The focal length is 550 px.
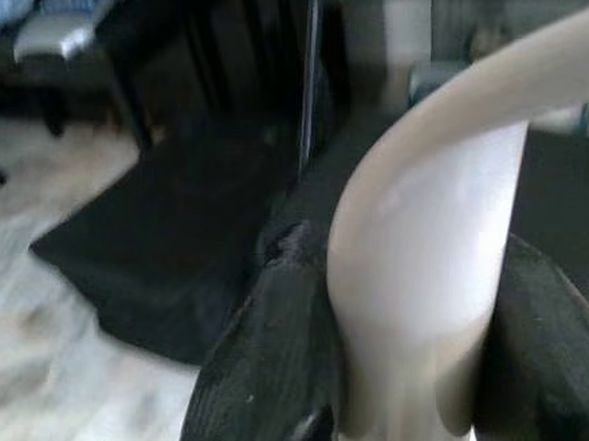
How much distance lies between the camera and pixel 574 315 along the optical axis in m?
0.064

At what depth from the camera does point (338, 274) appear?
66 mm

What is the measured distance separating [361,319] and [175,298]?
0.769 metres

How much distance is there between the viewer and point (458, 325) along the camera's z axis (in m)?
0.063

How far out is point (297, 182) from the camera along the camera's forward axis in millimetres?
714

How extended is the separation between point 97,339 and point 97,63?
20.47 inches

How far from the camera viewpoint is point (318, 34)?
2.330ft

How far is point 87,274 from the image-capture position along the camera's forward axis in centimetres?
86.4

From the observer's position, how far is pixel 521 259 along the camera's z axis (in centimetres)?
7.3

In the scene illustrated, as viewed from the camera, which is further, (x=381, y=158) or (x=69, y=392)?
(x=69, y=392)

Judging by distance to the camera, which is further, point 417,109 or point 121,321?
point 121,321

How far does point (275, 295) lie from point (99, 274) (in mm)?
847

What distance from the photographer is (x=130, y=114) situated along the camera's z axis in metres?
1.101

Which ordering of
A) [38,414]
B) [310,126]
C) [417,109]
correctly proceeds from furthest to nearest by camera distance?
1. [38,414]
2. [310,126]
3. [417,109]

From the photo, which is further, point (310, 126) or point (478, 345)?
point (310, 126)

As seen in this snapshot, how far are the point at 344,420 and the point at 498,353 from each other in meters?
0.025

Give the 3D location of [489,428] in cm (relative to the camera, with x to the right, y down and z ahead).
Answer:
(2.6, 2.7, 7.0)

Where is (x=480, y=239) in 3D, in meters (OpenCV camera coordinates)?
(0.020, 0.002, 0.059)

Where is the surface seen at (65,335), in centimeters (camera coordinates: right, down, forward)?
(-44.7, 22.4, 106.4)

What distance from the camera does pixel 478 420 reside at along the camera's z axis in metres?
0.075

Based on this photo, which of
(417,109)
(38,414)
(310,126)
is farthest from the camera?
(38,414)

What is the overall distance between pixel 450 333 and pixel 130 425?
37.28 inches

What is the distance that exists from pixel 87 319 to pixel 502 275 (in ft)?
3.674
